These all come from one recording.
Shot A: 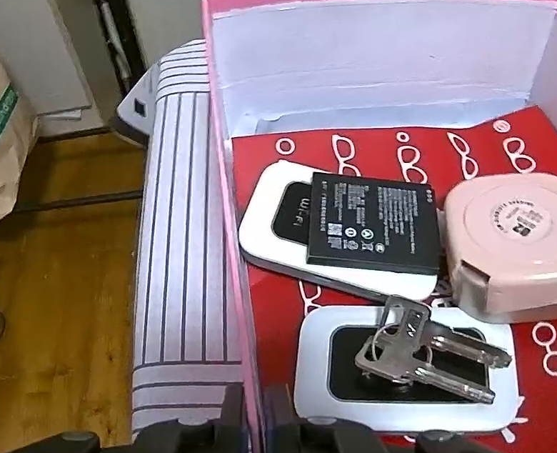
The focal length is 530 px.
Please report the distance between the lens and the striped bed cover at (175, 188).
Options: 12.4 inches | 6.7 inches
12.4 inches
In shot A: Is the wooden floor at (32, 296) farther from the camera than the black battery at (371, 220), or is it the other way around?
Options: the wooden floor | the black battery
the wooden floor
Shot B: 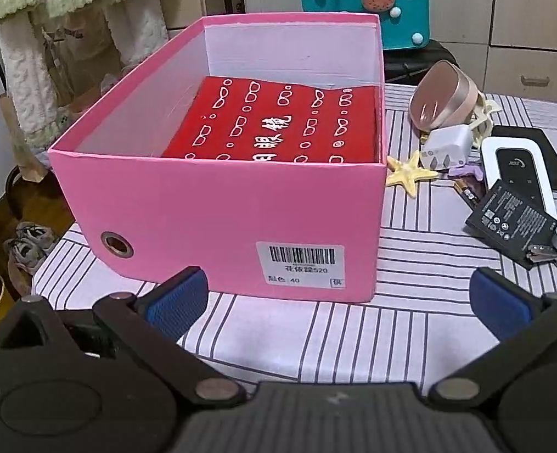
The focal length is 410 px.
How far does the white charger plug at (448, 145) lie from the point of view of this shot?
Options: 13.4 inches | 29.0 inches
13.4 inches
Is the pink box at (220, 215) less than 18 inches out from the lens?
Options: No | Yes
Yes
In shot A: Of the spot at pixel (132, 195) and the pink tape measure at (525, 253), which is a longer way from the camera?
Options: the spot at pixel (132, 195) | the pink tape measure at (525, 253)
the spot at pixel (132, 195)
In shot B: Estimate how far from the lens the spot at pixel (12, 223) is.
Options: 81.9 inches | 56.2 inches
56.2 inches
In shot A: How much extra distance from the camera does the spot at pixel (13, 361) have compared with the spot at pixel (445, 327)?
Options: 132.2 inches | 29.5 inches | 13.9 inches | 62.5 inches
29.5 inches
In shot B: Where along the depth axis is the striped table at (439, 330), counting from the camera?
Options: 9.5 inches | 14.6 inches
9.5 inches
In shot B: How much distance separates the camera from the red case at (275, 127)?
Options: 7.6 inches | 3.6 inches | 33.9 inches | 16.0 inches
16.0 inches
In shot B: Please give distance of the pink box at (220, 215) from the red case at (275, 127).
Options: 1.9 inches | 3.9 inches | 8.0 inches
8.0 inches
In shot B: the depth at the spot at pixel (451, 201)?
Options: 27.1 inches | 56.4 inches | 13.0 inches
13.0 inches
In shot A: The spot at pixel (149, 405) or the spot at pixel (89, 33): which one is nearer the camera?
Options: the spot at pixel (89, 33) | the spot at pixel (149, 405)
the spot at pixel (149, 405)
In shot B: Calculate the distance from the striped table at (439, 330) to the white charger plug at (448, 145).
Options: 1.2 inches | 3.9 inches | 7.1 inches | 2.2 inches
7.1 inches
